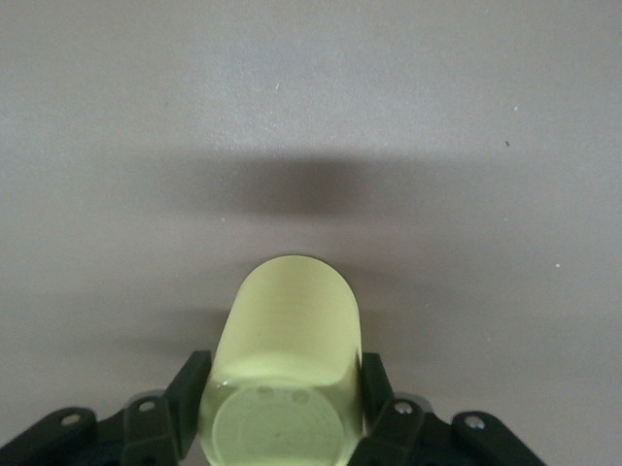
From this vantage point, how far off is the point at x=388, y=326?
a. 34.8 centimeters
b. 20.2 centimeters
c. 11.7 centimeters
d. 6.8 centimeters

b. 20.2 centimeters

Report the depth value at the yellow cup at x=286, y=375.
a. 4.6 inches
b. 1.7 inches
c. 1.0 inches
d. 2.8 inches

a. 4.6 inches

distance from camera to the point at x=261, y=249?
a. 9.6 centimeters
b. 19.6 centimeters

b. 19.6 centimeters

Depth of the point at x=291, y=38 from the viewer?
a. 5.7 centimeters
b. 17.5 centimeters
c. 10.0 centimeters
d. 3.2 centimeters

b. 17.5 centimeters

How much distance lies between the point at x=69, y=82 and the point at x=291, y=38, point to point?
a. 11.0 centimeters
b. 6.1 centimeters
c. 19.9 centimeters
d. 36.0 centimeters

a. 11.0 centimeters

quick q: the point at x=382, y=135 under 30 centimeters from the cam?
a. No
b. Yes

b. Yes

